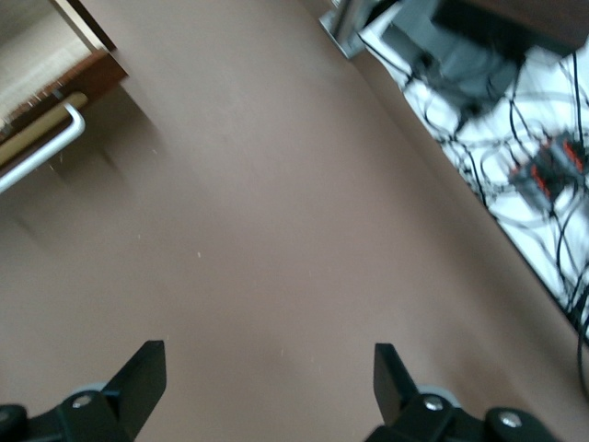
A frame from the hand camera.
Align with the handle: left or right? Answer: left
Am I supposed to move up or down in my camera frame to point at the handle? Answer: up
